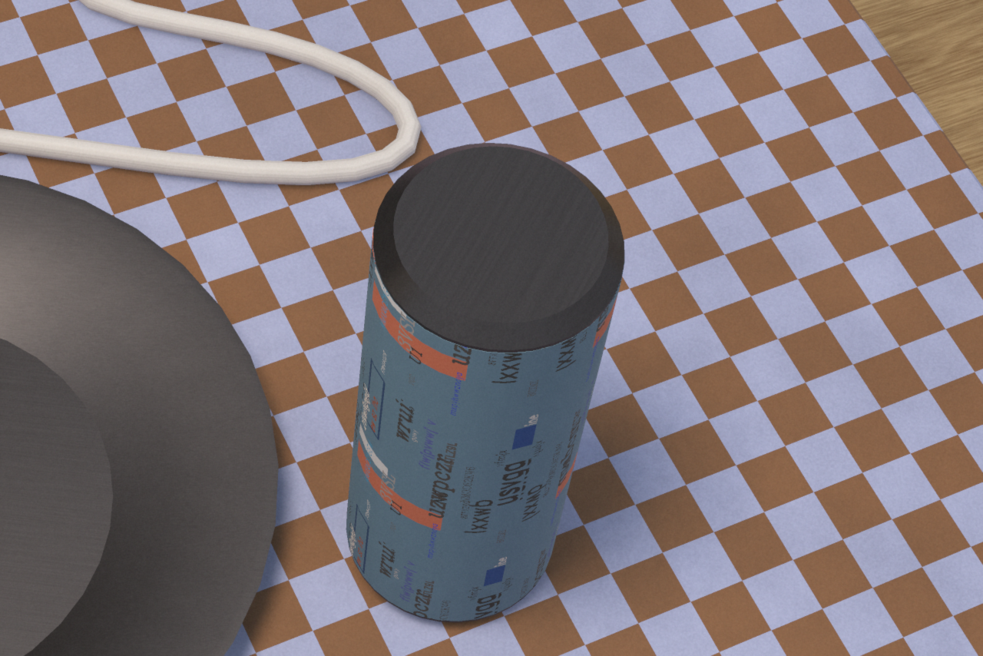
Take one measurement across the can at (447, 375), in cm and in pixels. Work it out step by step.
True size: about 5.2 cm
Endpoints: (362, 354), (588, 411)
Size in the image = sqrt((588 - 362)^2 + (411 - 354)^2) = 233 px
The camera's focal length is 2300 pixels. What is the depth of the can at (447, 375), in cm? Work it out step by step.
Depth = focal length * true size / size in the image = 2300 * 5.2 / 233 = 51.3 cm
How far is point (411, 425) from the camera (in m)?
0.500
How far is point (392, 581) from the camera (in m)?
0.562
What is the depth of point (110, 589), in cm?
56.4
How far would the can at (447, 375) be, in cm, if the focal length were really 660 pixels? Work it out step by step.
Depth = focal length * true size / size in the image = 660 * 5.2 / 233 = 14.7 cm
